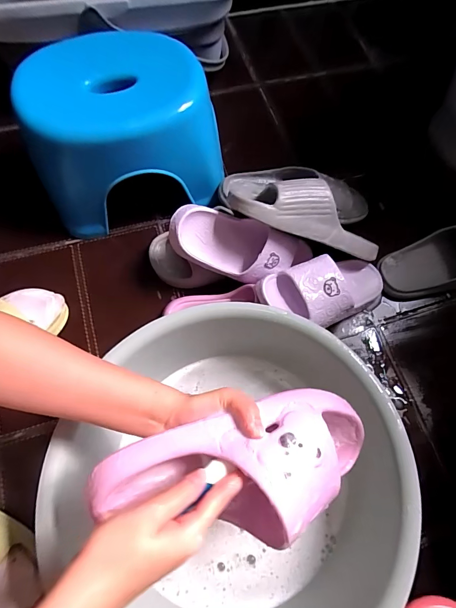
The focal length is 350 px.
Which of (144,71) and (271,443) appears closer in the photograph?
(271,443)

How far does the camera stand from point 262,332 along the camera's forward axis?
0.531 metres

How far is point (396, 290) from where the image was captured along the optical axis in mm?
596

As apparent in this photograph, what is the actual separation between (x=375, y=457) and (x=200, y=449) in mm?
289

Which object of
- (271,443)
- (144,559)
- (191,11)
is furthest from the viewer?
(191,11)

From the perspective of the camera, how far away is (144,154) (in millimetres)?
515

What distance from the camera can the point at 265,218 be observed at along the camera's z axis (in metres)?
0.492

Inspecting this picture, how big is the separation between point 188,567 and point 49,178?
58.6cm

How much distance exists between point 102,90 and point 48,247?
280 millimetres

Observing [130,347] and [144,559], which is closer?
[144,559]

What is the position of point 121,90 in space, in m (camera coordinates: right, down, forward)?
(-0.154, -0.314, 0.521)

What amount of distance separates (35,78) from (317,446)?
604 millimetres

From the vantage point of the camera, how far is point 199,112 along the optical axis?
52.8 centimetres

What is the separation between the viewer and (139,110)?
0.493 meters

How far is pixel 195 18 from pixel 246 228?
45.4 centimetres

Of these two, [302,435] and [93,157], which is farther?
[93,157]

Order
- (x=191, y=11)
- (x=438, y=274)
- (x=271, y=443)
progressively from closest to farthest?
1. (x=271, y=443)
2. (x=438, y=274)
3. (x=191, y=11)

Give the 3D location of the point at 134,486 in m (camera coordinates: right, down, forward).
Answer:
(-0.080, 0.158, 0.307)

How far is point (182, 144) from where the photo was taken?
1.767 feet

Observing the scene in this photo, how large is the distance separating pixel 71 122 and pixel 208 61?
1.340 feet

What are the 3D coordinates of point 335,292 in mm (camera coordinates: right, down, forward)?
(157, -17, 495)

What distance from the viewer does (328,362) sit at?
0.510m

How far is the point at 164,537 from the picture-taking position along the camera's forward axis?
243mm
